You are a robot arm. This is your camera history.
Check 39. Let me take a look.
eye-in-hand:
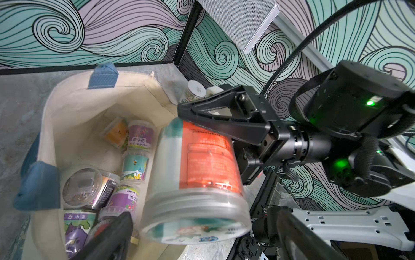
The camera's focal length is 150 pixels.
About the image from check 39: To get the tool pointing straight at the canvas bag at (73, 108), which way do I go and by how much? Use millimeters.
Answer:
left 186; up 23
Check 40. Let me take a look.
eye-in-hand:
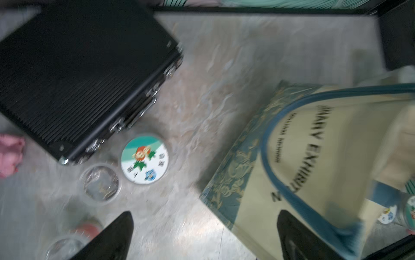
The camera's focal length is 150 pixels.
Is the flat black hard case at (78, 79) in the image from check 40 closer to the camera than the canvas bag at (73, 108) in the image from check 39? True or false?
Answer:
false
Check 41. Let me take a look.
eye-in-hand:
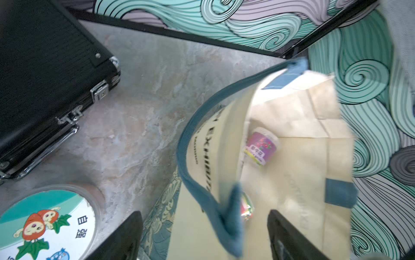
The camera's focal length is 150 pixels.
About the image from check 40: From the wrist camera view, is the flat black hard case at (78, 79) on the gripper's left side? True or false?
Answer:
true
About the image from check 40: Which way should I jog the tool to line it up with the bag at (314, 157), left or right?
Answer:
right
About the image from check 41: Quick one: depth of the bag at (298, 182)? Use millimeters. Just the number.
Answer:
276
